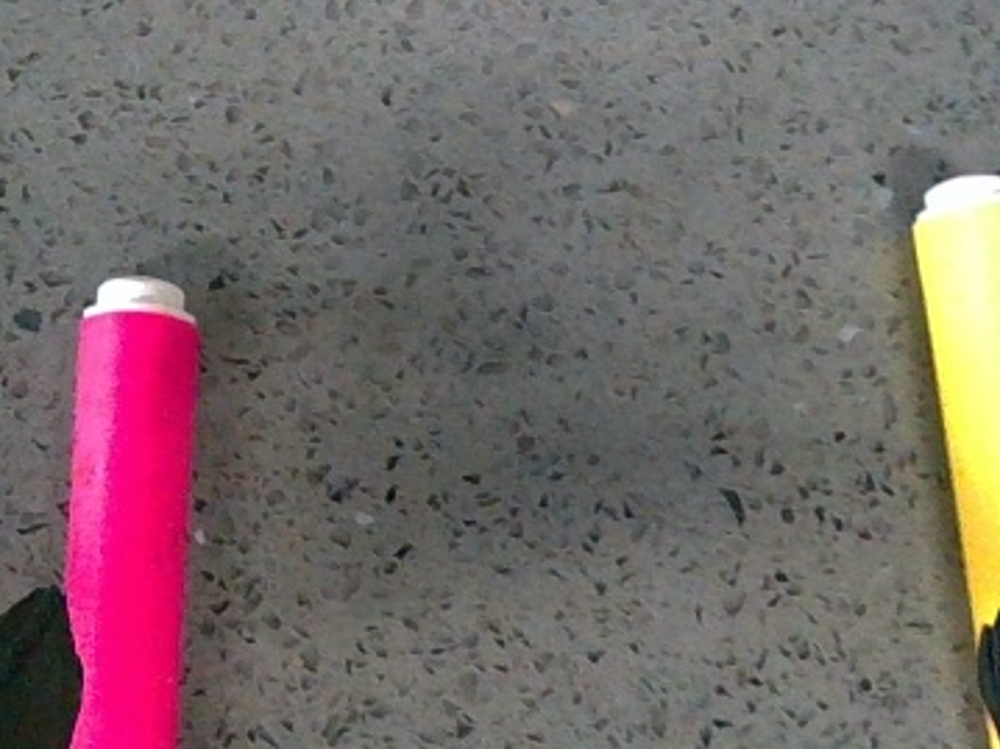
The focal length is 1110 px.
**aligned with the pink pen within 0.8 inches? Answer in JSON.**
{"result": false}

